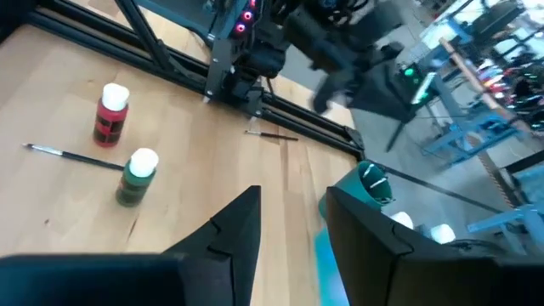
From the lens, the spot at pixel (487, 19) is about 338.5 cm away.
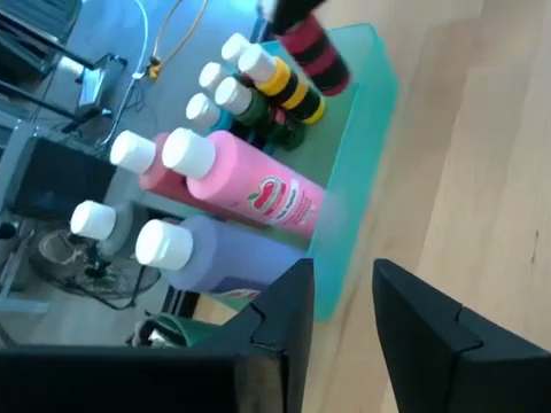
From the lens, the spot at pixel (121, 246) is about 30.9 cm away.
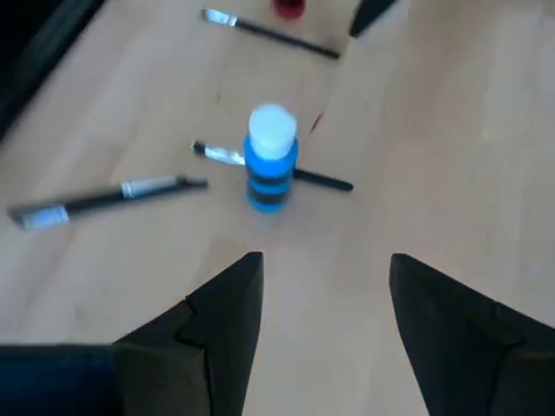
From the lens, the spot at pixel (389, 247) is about 29.1 cm away.
